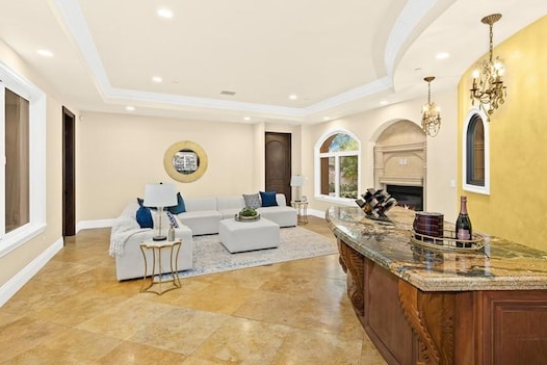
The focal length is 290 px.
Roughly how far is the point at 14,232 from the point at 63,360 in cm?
221

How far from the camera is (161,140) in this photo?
7.46 metres

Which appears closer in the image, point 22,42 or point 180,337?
point 180,337

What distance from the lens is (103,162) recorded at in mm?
6990

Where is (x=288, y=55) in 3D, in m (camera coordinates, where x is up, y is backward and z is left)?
(1.76, -4.02, -0.22)

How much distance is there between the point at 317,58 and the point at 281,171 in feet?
17.1

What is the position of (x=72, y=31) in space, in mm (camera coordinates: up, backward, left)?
(1582, -3135, 2098)

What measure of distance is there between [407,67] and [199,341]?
3.76 meters

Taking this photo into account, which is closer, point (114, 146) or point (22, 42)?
point (22, 42)

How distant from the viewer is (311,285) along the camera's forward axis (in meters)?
3.55

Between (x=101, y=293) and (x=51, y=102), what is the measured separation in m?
3.18

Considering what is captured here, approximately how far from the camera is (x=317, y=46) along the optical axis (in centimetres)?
368

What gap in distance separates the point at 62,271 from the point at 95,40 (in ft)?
9.94

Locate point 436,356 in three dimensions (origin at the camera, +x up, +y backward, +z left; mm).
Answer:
(-903, -1523, -851)

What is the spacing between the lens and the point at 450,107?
466cm

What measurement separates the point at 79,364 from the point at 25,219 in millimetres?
2788

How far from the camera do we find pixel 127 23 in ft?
10.4

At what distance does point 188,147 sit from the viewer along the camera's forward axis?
7.69 metres

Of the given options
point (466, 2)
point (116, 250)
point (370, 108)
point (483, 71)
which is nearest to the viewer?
point (466, 2)

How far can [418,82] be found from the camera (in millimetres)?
4286

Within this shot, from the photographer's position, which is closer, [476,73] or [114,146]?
[476,73]

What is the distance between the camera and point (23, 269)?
369cm

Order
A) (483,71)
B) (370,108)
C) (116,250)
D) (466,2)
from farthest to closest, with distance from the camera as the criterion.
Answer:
(370,108), (116,250), (483,71), (466,2)
